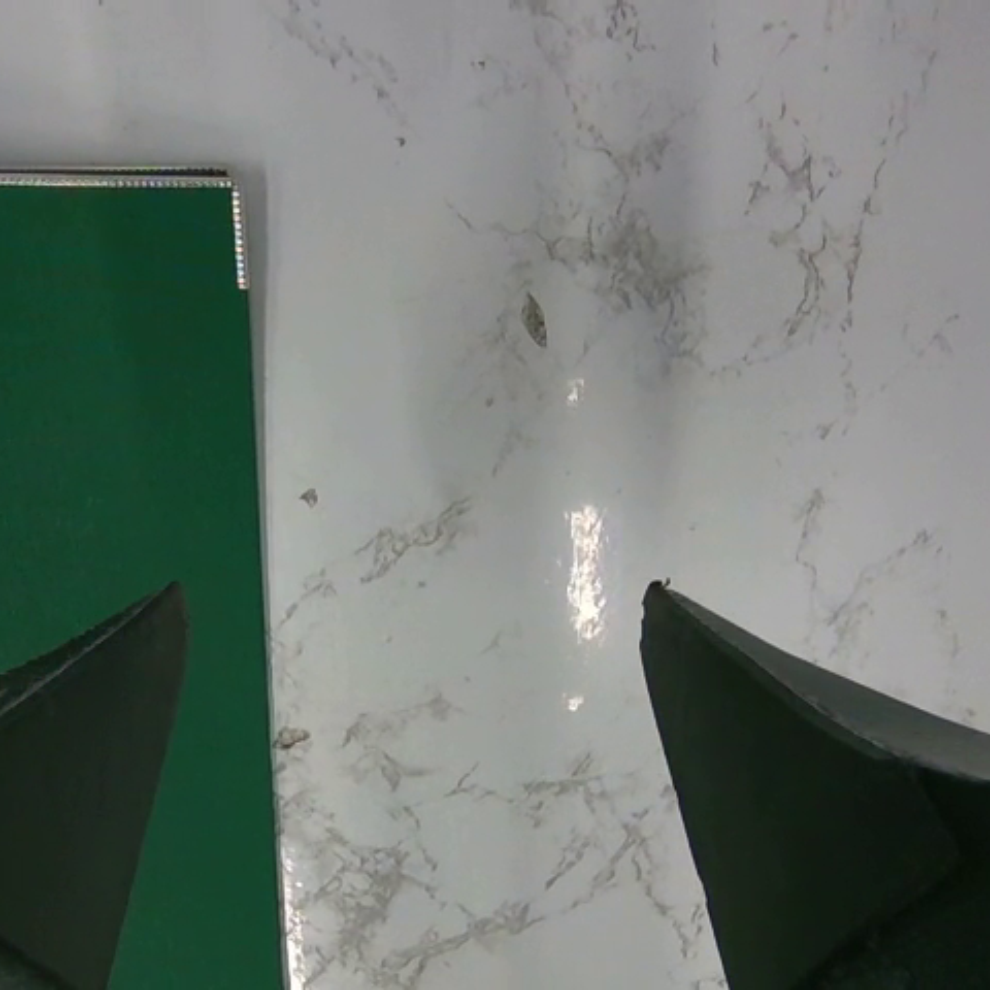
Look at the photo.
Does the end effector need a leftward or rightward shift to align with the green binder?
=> left
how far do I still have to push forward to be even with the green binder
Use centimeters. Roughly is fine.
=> 8 centimeters
